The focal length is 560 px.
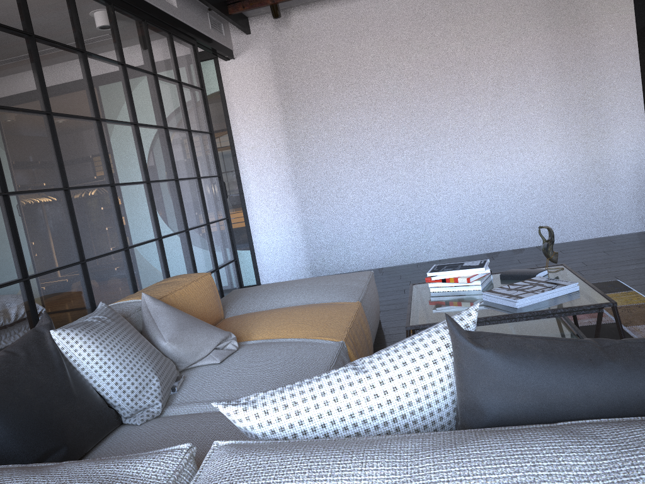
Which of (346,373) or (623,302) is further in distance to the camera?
(623,302)

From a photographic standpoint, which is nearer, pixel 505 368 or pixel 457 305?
pixel 505 368

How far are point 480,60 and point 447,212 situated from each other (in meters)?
1.49

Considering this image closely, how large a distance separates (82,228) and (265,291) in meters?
1.10

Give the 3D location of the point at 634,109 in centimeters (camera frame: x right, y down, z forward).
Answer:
(289, -125, 516)

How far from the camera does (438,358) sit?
93cm

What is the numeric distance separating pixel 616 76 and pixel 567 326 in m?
3.68

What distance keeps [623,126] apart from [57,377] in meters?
5.30

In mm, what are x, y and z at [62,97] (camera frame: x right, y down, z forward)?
(-1340, -761, 2882)

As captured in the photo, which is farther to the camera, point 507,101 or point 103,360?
point 507,101

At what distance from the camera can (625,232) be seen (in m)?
5.34

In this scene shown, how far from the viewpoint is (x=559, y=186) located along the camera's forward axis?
5.38 meters

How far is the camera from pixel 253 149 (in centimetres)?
585

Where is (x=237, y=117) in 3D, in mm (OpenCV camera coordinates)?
(-891, -1337, 5834)

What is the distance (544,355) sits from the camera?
83 cm

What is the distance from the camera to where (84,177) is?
9.72 ft

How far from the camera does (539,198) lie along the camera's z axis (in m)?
5.43

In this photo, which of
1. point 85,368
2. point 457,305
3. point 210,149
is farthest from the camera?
point 210,149

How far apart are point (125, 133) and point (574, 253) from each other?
12.4 feet

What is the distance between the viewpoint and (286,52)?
564 cm

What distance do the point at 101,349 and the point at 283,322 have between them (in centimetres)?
98

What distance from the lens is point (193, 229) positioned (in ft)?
13.8

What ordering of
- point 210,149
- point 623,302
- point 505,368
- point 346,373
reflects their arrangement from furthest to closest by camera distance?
1. point 210,149
2. point 623,302
3. point 346,373
4. point 505,368
